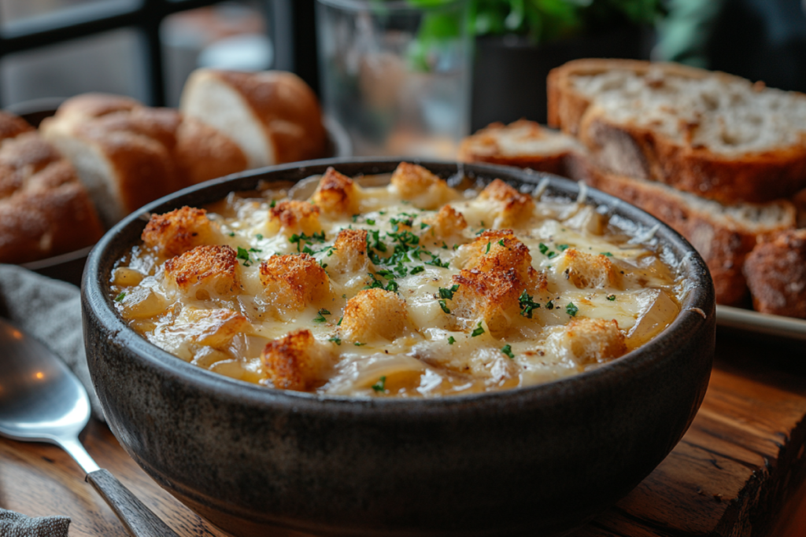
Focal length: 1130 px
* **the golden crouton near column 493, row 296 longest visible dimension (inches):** 1.0
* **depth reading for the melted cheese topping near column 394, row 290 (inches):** 12.2
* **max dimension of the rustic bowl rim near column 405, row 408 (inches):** 5.9
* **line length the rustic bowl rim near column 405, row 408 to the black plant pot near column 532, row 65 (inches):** 14.4
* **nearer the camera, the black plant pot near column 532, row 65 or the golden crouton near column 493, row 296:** golden crouton
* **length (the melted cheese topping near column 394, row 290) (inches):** 6.0
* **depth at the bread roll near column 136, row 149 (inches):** 18.9
